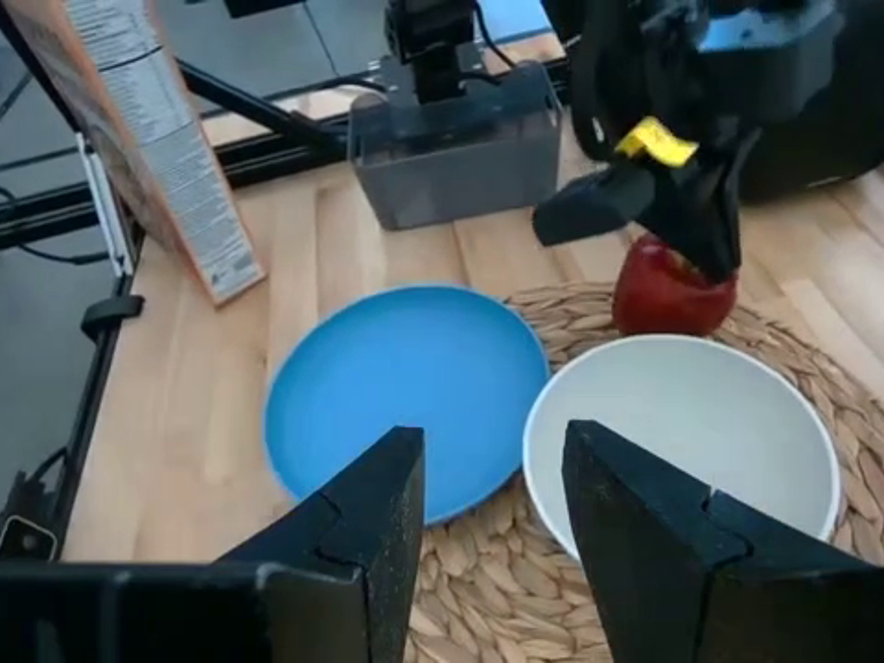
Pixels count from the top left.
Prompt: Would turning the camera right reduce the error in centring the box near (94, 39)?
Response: no

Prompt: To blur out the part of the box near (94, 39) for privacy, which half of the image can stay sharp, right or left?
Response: right

